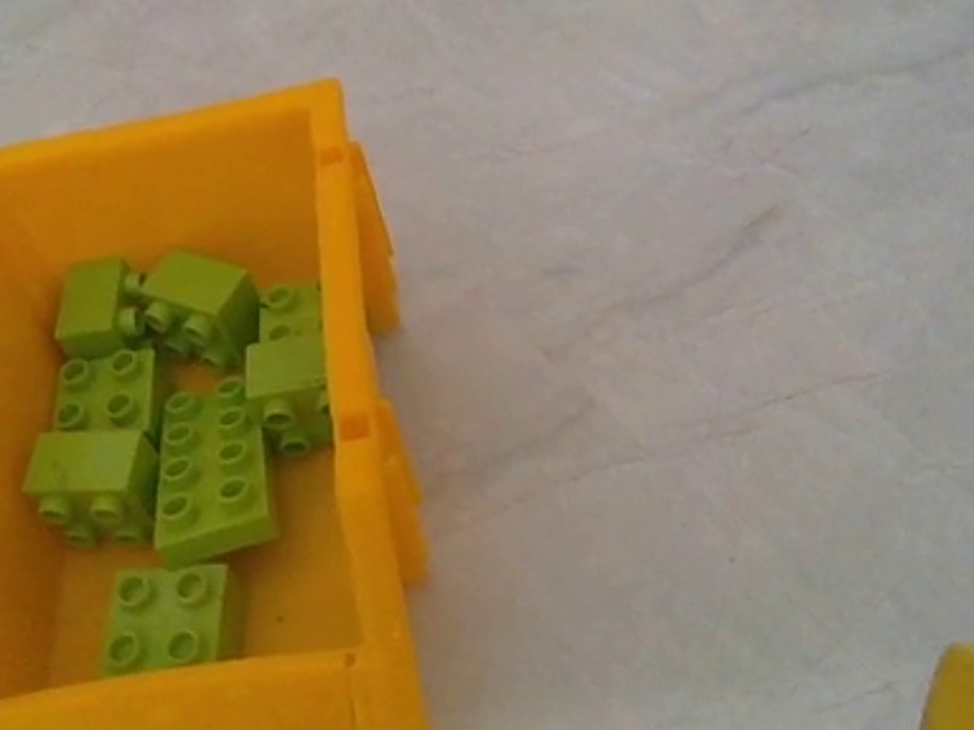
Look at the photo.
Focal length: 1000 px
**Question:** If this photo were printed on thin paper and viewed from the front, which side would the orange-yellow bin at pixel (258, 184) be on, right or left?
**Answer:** Left.

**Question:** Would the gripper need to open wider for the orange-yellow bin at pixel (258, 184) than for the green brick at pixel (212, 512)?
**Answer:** Yes.

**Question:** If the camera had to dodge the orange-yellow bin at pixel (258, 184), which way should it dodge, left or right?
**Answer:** Right.

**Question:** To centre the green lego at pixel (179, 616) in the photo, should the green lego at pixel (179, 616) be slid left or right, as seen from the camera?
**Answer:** Right.

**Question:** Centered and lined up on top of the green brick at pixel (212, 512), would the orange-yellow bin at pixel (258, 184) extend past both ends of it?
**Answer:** Yes.

